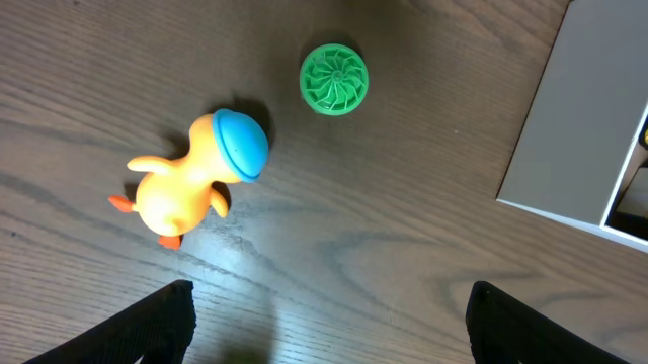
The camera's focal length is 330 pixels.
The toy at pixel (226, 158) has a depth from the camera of 213 mm.
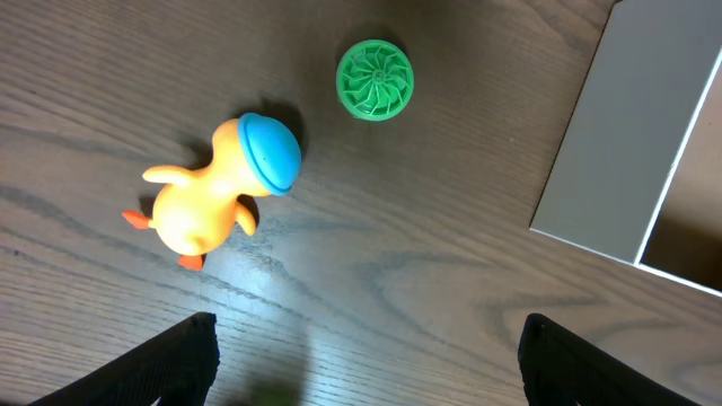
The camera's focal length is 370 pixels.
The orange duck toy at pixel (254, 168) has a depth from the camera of 211 mm.
